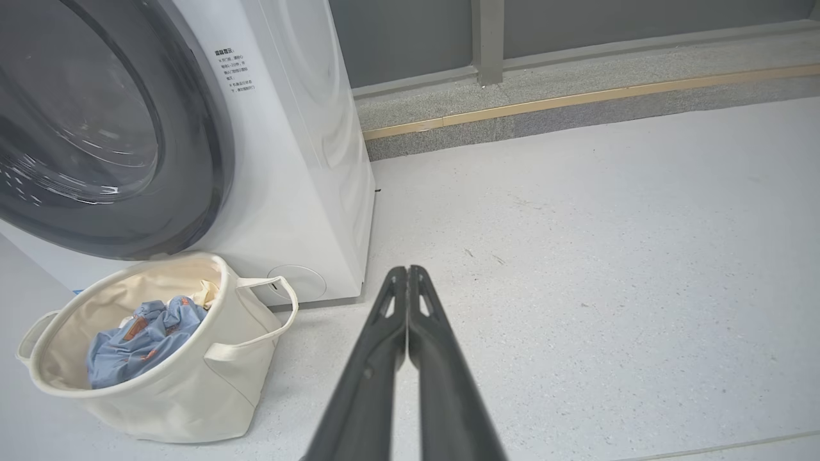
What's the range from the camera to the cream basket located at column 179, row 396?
Roughly 39.5 centimetres from the viewpoint.
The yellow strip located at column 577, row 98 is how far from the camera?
Close to 101.9 centimetres.
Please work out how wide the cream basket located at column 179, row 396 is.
Somewhere near 34.7 centimetres.
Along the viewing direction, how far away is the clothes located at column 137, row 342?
Approximately 42.8 centimetres.
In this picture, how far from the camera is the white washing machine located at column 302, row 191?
Close to 47.7 centimetres.
